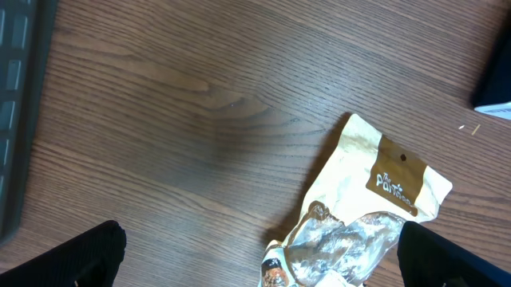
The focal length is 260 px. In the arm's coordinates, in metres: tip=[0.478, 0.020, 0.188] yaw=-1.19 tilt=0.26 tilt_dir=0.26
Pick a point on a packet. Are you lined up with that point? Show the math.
Packet: pixel (377, 190)
Spot straight below the gripper: (250, 140)
Offset right in the picture ≈ 0.131 m
Offset up in the picture ≈ -0.045 m
Picture right, in the arm's axes = (cos(yaw), sin(yaw)) = (cos(-1.19), sin(-1.19)) = (0.372, -0.928)
Picture up, in the arm's axes = (-sin(yaw), cos(yaw)) = (0.928, 0.372)
Move = offset right × picture right + offset up × picture up = 0.131 × (0.372, -0.928) + (-0.045) × (0.928, 0.372) = (0.007, -0.138) m
Goal = tip + move = (0.478, 0.020) + (0.007, -0.138) = (0.485, -0.118) m
Distance to move = √(0.007² + (-0.138)²) = 0.138 m
Lined up (within 0.02 m)? 0.138 ≥ 0.02, so no
